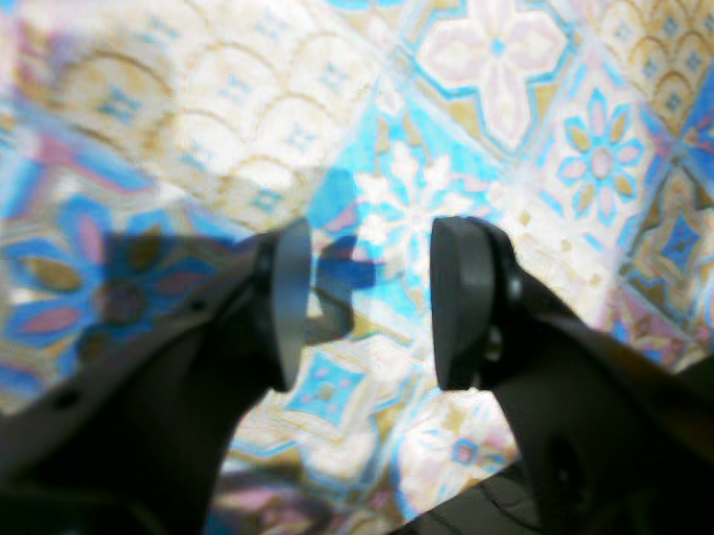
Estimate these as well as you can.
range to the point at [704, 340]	27cm
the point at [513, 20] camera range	18cm
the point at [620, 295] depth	24cm
